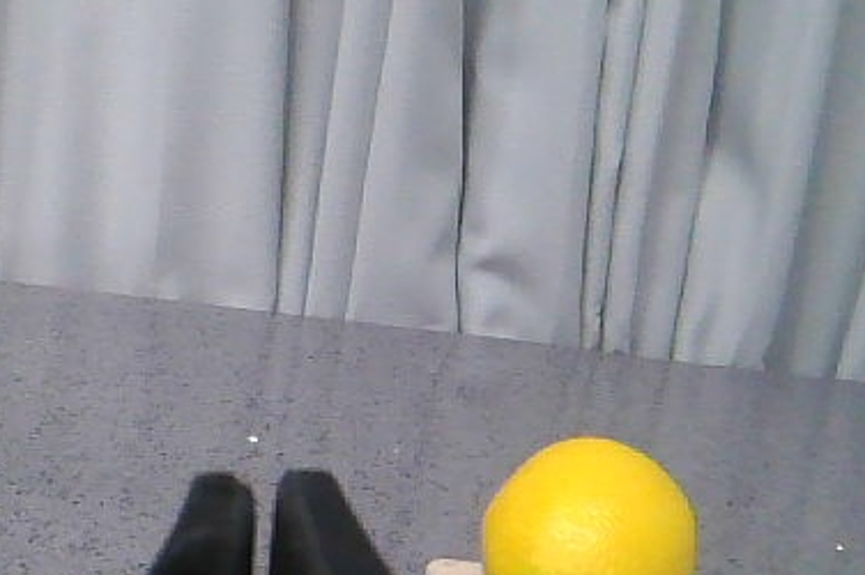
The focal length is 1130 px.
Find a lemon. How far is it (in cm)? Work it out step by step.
Pixel: (590, 527)
Opposite edges: (484, 552), (695, 552)
Apparent size = 695 − 484 = 211 px
True size ≈ 6.9 cm
Distance from the camera = focal length × true size / apparent size = 1130 × 6.9 / 211 = 37.0 cm
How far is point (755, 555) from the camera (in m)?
0.511
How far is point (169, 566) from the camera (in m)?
0.091
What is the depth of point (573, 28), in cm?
70.1
